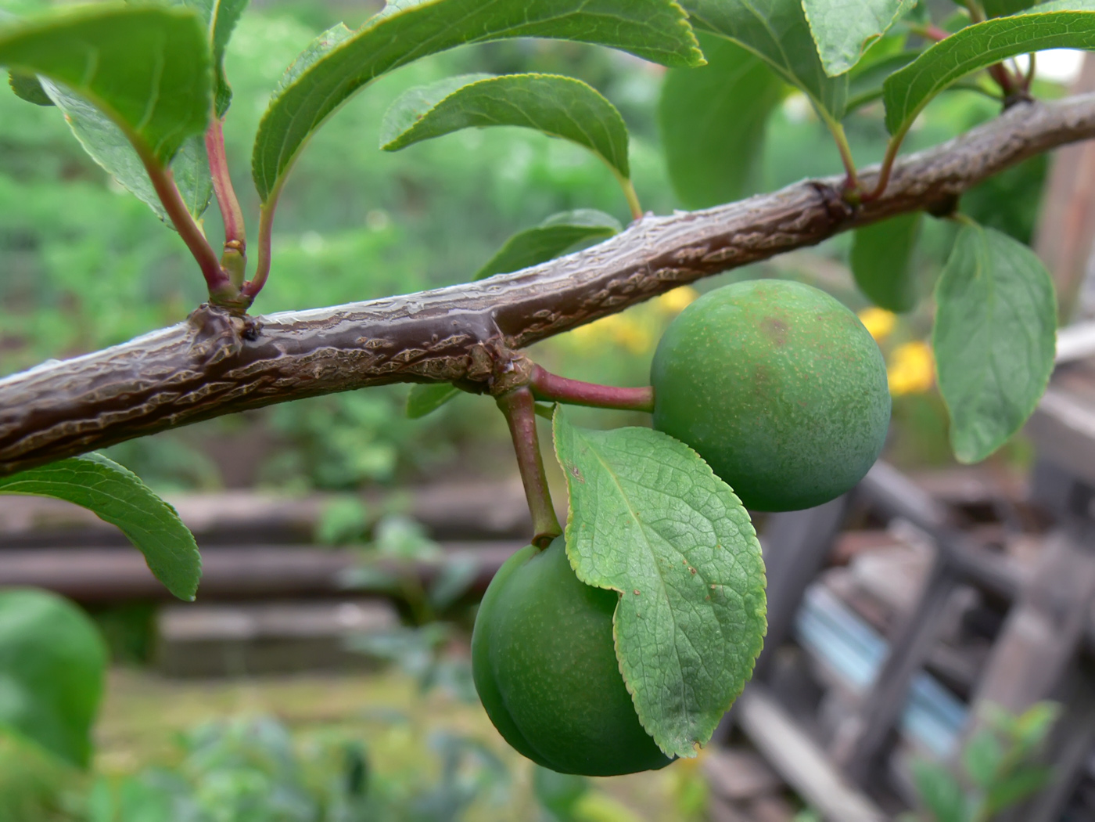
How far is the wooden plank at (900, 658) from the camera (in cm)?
65.8
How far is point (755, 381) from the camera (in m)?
0.123
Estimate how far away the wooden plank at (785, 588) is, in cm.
78.0
